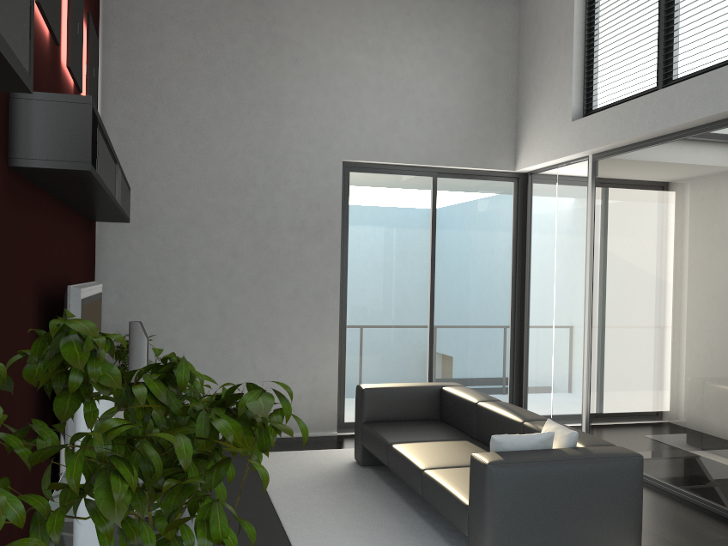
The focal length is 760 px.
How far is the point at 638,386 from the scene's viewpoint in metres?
6.02

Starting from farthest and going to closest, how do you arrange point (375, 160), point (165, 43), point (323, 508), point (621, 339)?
point (375, 160) → point (165, 43) → point (621, 339) → point (323, 508)

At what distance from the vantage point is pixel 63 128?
10.1 feet

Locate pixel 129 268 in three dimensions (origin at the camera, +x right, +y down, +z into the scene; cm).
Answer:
(-213, -4, 698)

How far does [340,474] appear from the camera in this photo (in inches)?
235

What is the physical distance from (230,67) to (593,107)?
11.0 feet

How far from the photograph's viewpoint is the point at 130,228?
22.9ft

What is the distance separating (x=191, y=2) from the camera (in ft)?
23.3

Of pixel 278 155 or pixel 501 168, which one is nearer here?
pixel 278 155

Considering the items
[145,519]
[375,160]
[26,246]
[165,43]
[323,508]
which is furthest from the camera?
[375,160]

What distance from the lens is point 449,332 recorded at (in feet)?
25.9

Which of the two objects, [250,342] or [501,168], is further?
[501,168]

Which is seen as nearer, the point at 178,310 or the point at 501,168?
the point at 178,310

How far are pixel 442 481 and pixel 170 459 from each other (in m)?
3.54

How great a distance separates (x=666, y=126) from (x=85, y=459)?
5.34 m

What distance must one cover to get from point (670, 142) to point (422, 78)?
9.19ft

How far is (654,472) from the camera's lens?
228 inches

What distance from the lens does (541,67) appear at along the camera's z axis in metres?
7.43

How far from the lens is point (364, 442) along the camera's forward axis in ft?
19.8

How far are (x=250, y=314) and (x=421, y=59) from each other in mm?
3060

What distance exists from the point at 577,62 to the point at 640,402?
3067 mm

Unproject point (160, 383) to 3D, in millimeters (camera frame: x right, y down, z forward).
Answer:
(-374, 204, 1415)

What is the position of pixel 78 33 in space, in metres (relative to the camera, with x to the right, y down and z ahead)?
(-1.79, -1.51, 4.86)
